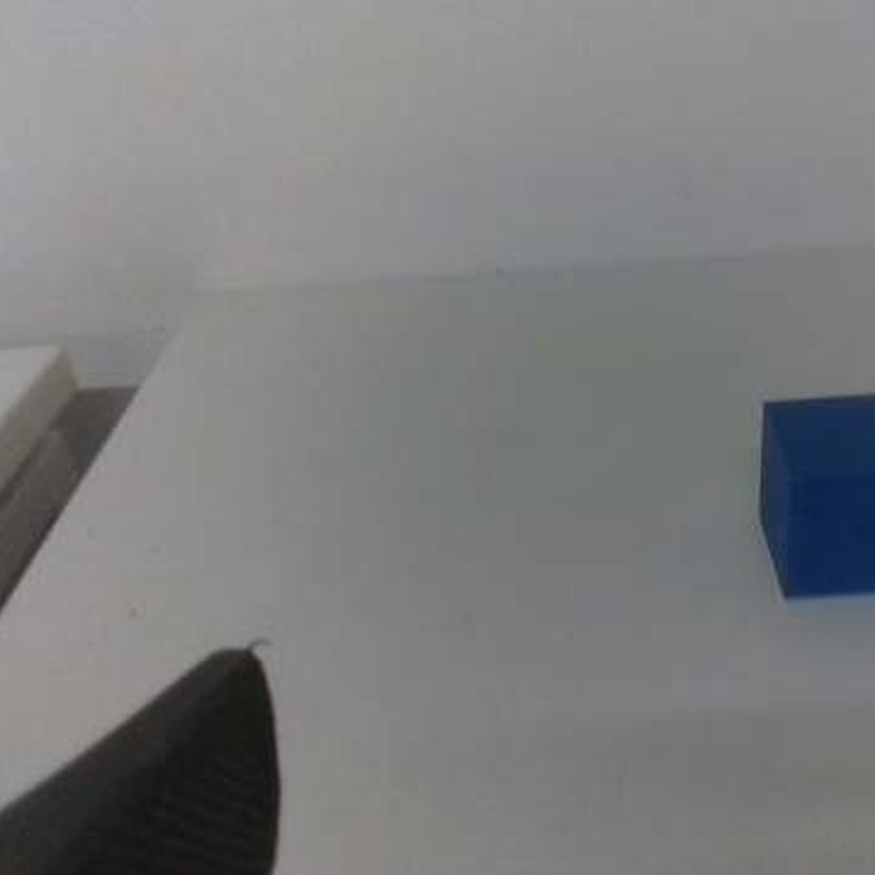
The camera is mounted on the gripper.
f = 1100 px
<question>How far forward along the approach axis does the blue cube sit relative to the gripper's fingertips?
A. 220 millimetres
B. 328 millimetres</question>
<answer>A. 220 millimetres</answer>
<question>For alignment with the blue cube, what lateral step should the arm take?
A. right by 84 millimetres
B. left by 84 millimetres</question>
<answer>A. right by 84 millimetres</answer>
